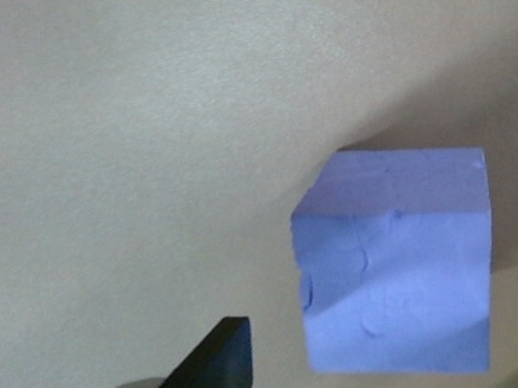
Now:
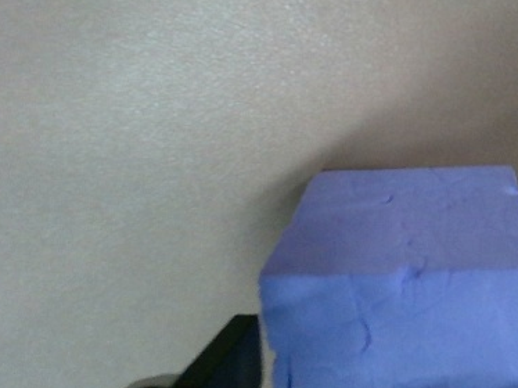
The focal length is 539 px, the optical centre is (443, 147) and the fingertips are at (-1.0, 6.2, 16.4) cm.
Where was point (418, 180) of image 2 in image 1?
[409, 157]
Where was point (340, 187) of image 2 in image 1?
[350, 162]
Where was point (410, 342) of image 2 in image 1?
[395, 264]
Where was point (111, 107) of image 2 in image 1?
[179, 102]
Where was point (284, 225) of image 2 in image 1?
[308, 186]
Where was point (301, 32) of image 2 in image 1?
[321, 46]
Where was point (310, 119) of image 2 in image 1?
[328, 111]
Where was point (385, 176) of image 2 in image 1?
[385, 155]
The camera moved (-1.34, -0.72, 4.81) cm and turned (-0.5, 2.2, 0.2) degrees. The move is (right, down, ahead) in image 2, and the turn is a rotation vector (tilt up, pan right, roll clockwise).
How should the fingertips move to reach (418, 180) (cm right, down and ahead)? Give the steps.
Match in image 1: (409, 157)
Lens distortion: small
With the camera's turn undone = (409, 157) rotated by (0.5, -2.2, -0.2) degrees = (388, 152)
Disparity in x = 388 - 418 = -30 px
Pixels from centre = 388 - 443 = -55 px
Depth = (focal length · move right - pixels from centre · move ahead) / disparity = (539 · (-1.34) - (-55) · 4.81) / (-30) = (-722.26 - (-264.55)) / (-30) = -457.71 / (-30) = 15.3 cm
Right of the camera = (x - centre x) · depth / focal length = (418 - 443) · 15.3 / 539 = -0.7 cm
Down from the camera = (y - centre y) · depth / focal length = (180 - 147) · 15.3 / 539 = 0.9 cm
From the fingertips = (right, down, depth) - fingertips = (-0.7, 0.9, 15.3) - (-1.0, 6.2, 16.4) = (0.3, -5.3, -1.1) cm
Would closing now pinch that exact spot? no
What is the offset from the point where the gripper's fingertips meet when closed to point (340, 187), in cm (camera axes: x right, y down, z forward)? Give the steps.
Match in image 1: (350, 162)
Lens distortion: small
With the camera's turn undone = (350, 162) rotated by (0.5, -2.2, -0.2) degrees = (329, 158)
Disparity in y = 158 - 187 = -29 px
Pixels from centre = 158 - 147 = 11 px
Depth = (focal length · move down - pixels from centre · move ahead) / disparity = (539 · (-0.72) - 11 · 4.81) / (-29) = (-388.08 - 52.91) / (-29) = -440.99 / (-29) = 15.2 cm
Right of the camera = (x - centre x) · depth / focal length = (340 - 443) · 15.2 / 539 = -2.9 cm
Down from the camera = (y - centre y) · depth / focal length = (187 - 147) · 15.2 / 539 = 1.1 cm
From the fingertips = (right, down, depth) - fingertips = (-2.9, 1.1, 15.2) - (-1.0, 6.2, 16.4) = (-1.9, -5.1, -1.2) cm
Would closing now pinch that exact spot? no
